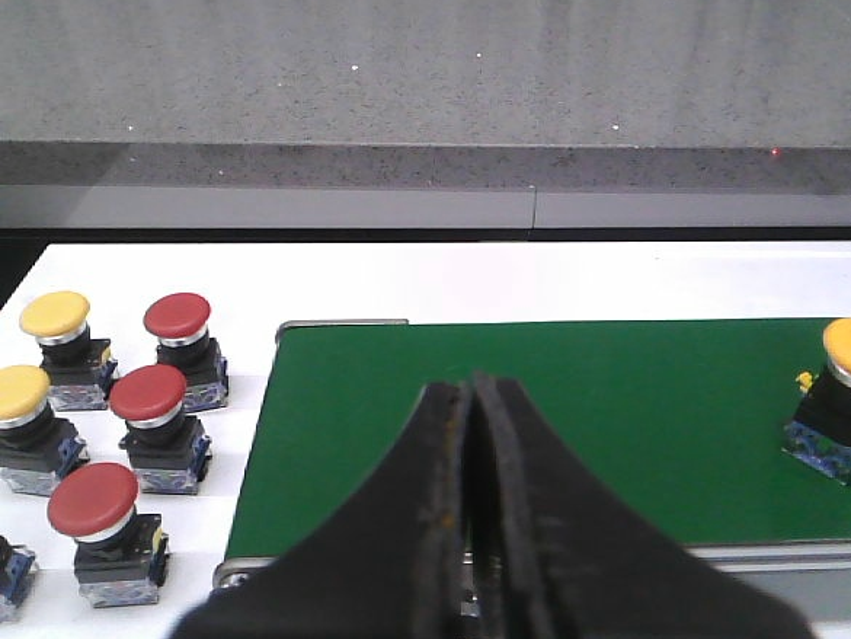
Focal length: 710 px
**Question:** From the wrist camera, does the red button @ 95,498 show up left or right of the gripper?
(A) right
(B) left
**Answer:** B

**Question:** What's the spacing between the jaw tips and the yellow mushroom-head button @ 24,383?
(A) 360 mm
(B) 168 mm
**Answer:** A

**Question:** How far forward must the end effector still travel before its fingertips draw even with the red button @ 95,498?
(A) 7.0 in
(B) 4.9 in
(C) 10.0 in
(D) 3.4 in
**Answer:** A

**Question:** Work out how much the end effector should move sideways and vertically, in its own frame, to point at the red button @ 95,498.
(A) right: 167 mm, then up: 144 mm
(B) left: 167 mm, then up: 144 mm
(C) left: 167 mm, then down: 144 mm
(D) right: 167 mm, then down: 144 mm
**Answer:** C

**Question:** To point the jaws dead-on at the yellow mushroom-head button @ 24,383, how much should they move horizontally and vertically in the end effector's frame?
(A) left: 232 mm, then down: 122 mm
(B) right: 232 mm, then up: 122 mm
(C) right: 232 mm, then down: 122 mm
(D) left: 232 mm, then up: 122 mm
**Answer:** A

